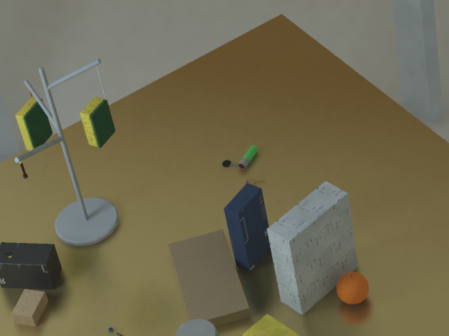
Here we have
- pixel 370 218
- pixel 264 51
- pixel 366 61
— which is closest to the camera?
pixel 370 218

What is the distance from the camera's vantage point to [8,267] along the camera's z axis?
3368mm

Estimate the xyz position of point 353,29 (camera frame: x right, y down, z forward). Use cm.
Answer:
(40.3, -43.1, 492.8)

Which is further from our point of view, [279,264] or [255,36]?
[255,36]

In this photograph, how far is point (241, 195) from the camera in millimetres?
3264

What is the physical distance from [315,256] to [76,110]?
5.983 feet

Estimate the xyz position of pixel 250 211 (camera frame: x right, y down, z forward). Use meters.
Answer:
(0.053, 0.089, 3.261)

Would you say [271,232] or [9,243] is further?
[9,243]

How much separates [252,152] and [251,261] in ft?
1.154

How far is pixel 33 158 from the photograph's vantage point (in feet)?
12.214

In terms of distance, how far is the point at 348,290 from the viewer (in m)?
3.189

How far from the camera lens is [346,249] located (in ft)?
10.636

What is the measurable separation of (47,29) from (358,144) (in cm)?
186.8

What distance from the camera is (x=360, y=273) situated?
328.9cm

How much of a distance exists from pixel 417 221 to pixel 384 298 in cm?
22.8

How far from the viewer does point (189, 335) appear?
3.031 m

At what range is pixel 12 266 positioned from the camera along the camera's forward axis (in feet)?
11.036
